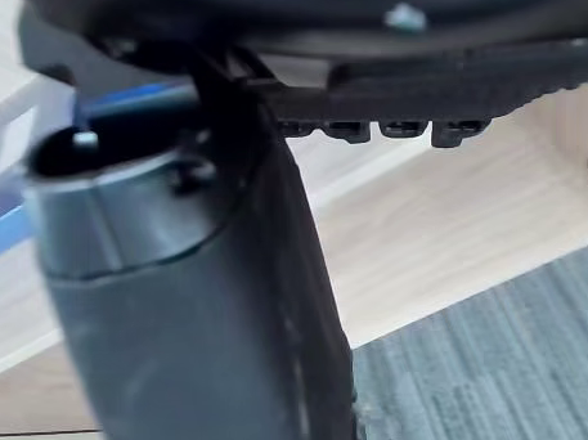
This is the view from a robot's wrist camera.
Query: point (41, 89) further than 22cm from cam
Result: yes
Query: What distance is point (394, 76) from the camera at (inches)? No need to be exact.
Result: About 2in from the camera.
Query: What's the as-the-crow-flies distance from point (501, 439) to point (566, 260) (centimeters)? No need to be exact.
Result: approx 30cm
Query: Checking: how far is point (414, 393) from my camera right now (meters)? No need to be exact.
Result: 0.64m.
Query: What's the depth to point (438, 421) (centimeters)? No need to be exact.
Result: 61cm.
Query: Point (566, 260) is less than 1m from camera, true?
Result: yes
